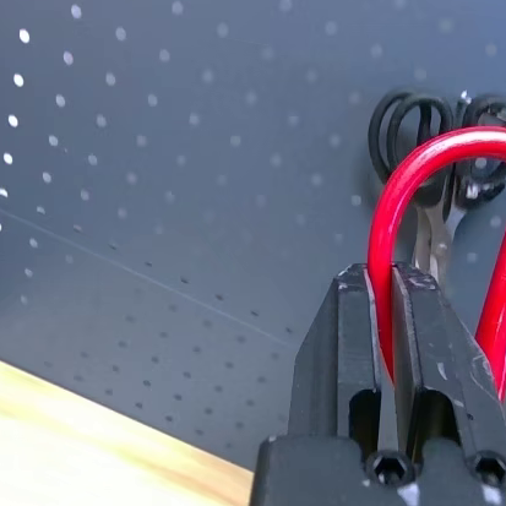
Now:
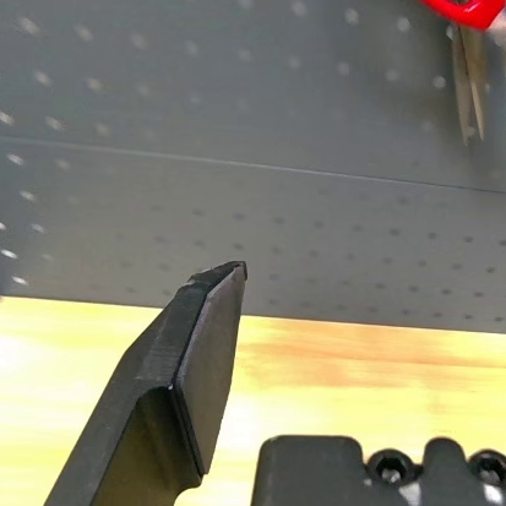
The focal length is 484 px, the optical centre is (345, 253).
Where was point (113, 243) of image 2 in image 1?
[81, 334]
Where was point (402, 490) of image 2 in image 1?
on the gripper
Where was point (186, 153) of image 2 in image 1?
[173, 287]
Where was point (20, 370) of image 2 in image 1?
out of view
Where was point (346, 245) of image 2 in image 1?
[280, 405]
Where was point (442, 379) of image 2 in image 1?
out of view
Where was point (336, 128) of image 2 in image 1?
[301, 309]
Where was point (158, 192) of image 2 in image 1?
[137, 308]
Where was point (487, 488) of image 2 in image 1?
on the gripper
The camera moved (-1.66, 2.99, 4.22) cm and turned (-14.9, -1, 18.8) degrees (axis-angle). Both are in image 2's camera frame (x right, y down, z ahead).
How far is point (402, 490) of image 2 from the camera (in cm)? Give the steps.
In image 1: it moves with the camera, so can't triangulate
Estimated depth: about 5.8 cm
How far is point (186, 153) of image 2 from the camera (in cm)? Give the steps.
In image 1: (173, 287)
Lens distortion: small
With the camera's turn undone = (173, 287) rotated by (14.9, 1, -18.8) degrees = (182, 215)
Parallax in y = 215 - 153 = 62 px
Pixels from centre = 215 - 253 = -38 px
Depth = (focal length * move down - pixels from centre * move ahead) / parallax = (484 * 2.99 - (-38) * 4.22) / 62 = (1447.16 - (-160.36)) / 62 = 1607.52 / 62 = 25.9 cm
